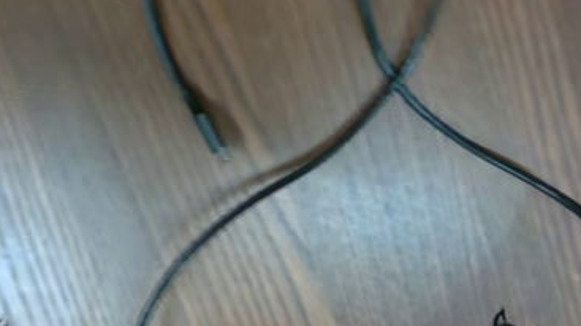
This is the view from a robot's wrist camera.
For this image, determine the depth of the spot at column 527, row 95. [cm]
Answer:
~29.0 cm
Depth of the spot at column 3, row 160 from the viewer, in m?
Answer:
~0.274 m
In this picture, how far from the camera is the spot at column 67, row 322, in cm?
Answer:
~29.2 cm
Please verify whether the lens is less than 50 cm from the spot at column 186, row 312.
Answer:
Yes
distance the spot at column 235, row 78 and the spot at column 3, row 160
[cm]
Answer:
~13.8 cm
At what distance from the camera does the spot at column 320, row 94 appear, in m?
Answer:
~0.282 m
